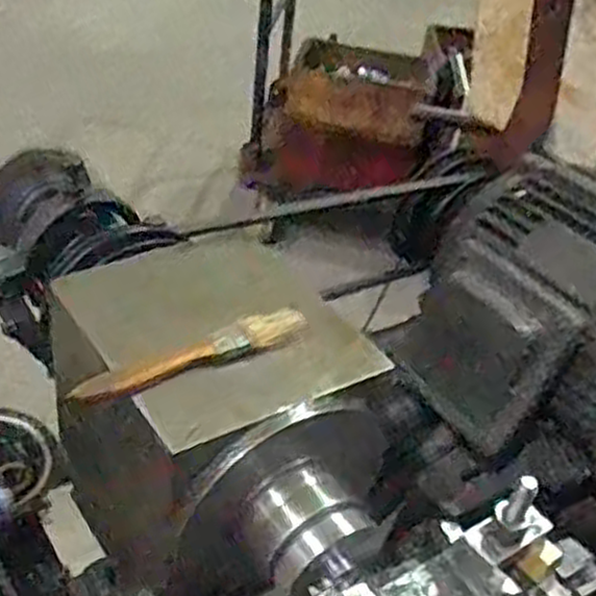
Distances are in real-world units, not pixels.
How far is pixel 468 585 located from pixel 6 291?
0.40 metres

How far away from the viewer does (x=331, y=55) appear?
210.4 centimetres

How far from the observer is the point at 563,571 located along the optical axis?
1.792 ft

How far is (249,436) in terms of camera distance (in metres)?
0.45

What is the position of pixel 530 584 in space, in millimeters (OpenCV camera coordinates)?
(137, 172, 500)

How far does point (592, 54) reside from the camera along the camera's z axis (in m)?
0.92

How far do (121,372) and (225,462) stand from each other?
0.253ft

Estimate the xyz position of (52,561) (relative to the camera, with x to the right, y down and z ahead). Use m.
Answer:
(-0.218, 0.234, 0.689)

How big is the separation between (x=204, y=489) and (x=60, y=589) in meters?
0.32

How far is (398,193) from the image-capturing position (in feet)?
2.63

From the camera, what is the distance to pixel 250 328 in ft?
1.61

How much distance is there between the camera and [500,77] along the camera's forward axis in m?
1.11

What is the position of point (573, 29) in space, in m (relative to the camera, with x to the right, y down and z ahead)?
(0.274, -0.270, 0.902)

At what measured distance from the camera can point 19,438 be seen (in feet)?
2.45

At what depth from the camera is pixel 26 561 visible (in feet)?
2.25
